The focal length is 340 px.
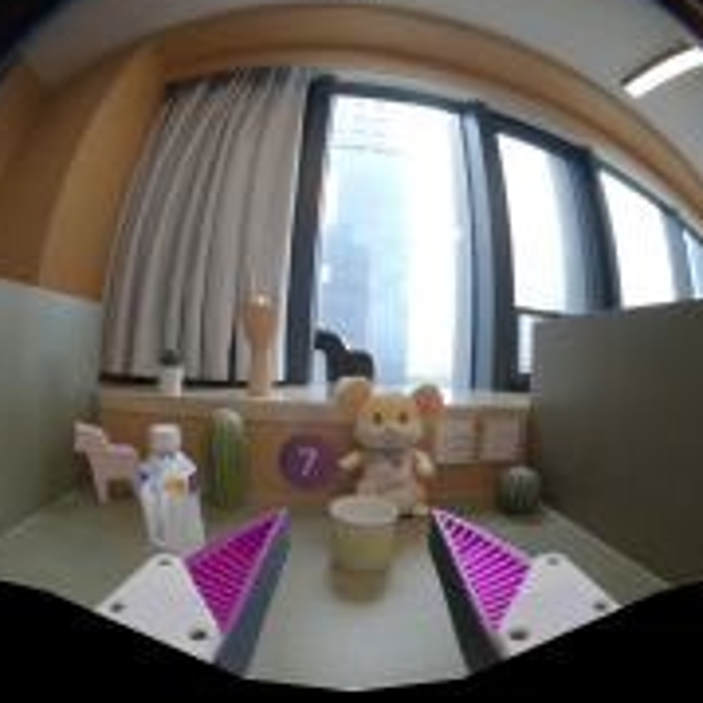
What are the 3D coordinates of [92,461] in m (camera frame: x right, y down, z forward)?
(-0.493, 0.195, 0.483)

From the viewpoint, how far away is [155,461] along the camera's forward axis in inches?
11.12

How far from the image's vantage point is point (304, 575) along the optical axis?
38.4 centimetres

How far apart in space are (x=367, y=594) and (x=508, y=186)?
1.66 m

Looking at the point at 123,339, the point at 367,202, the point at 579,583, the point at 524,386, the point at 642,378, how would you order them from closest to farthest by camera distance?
the point at 579,583
the point at 642,378
the point at 123,339
the point at 524,386
the point at 367,202

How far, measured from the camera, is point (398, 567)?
408 mm

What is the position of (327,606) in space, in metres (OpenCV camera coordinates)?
(-0.029, 0.296, 0.319)

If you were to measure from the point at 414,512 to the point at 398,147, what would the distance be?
1.50 meters

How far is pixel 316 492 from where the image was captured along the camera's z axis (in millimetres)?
663

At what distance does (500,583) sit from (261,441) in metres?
0.63

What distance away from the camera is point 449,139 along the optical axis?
1.43m

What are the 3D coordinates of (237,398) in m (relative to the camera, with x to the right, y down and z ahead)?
(-0.229, 0.091, 0.660)

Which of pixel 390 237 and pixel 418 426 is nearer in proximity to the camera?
pixel 418 426

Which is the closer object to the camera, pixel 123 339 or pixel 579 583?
pixel 579 583

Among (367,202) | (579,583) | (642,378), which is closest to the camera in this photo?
(579,583)

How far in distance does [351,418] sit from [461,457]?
254 mm

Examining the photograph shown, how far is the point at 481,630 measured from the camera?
63mm

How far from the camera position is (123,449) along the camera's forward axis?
530 mm

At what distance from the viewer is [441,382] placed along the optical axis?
139.0cm

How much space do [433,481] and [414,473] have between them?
10.4 cm

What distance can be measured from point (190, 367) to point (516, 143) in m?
1.81

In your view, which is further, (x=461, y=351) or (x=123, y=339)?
(x=461, y=351)

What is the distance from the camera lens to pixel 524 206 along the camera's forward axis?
54.20 inches
